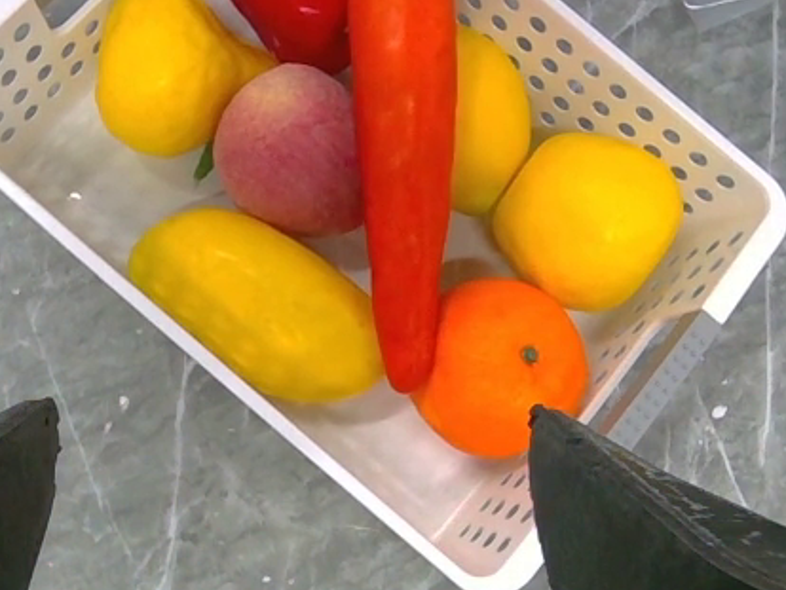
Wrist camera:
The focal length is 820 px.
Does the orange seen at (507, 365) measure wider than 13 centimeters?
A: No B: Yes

A

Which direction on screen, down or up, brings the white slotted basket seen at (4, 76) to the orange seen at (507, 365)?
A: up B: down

B

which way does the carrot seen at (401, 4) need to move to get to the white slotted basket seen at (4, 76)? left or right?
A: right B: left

B

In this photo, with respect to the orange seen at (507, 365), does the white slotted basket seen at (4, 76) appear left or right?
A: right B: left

B

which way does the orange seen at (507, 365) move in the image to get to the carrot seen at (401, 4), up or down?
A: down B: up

B

